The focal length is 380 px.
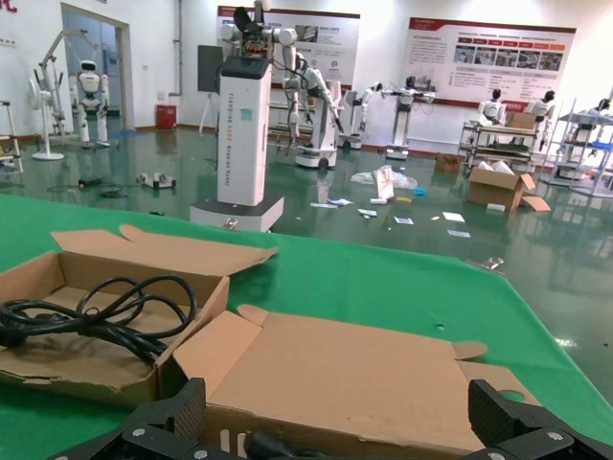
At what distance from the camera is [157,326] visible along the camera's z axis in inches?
18.07

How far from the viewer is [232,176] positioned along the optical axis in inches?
101.75

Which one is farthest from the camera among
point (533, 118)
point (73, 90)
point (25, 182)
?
point (533, 118)

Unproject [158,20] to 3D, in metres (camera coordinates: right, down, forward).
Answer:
(-2.573, -3.626, 6.367)

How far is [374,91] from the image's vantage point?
6495 mm

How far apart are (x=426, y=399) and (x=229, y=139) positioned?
2.383m

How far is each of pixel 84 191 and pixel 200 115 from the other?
12.670ft

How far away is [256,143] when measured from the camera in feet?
8.212

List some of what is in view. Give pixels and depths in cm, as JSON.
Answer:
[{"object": "plug", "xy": [259, 447], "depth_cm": 25.6}, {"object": "lid", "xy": [363, 374], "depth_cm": 37.1}]

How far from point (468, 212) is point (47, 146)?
16.801 feet

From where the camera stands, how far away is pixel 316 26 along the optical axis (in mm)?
6387

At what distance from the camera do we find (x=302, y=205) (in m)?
3.782

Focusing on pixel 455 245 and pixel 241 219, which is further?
pixel 455 245

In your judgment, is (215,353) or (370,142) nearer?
(215,353)

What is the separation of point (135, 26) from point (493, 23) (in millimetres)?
5779

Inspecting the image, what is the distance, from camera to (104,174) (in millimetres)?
4115

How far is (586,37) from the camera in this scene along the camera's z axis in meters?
5.844

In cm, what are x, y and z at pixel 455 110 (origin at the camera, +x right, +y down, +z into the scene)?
(252.9, -209.2, 643.2)
